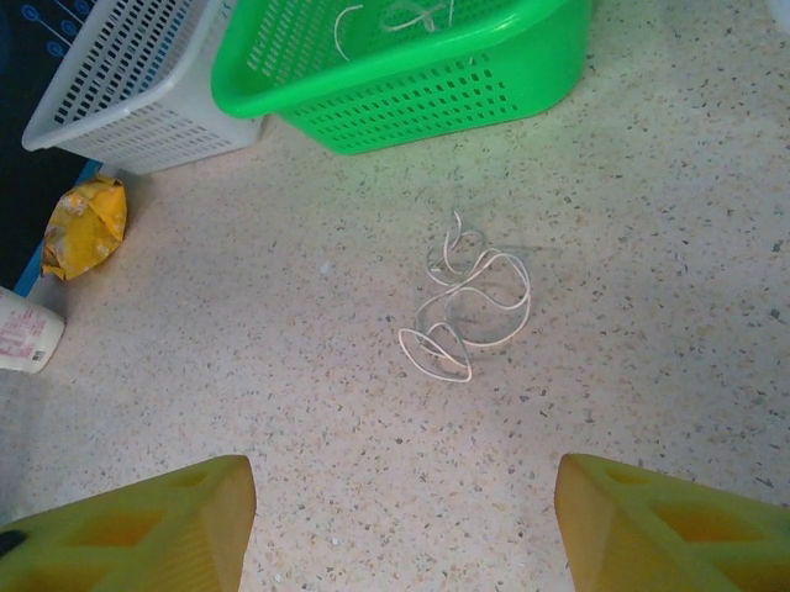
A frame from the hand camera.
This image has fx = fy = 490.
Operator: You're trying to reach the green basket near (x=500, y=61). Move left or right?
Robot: Right
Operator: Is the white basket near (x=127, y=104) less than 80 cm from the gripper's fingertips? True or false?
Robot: True
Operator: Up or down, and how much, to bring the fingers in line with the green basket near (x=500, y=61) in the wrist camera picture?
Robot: 7.4 cm up
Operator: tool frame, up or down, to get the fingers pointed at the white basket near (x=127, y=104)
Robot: Up
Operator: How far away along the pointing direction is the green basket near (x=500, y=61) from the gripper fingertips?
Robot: Roughly 20.8 cm
